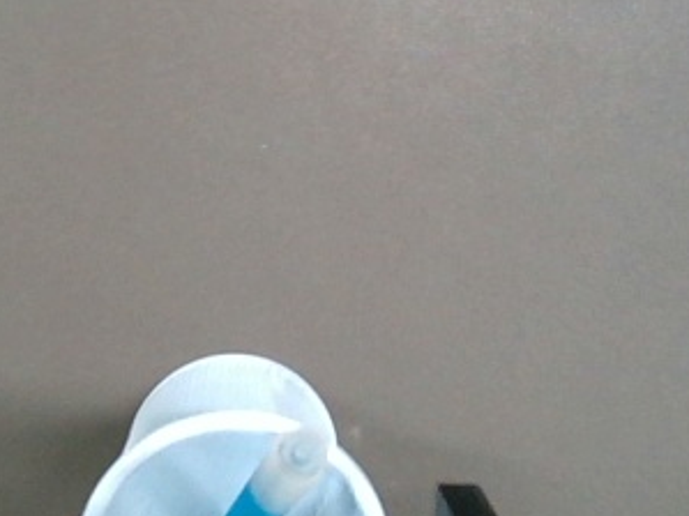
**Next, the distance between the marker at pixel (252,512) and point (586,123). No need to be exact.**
~20 cm

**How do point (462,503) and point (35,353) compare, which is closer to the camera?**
point (462,503)

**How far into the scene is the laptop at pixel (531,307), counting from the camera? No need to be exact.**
not in this picture

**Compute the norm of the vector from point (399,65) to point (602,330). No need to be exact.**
~13 cm

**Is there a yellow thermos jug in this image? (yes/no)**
no

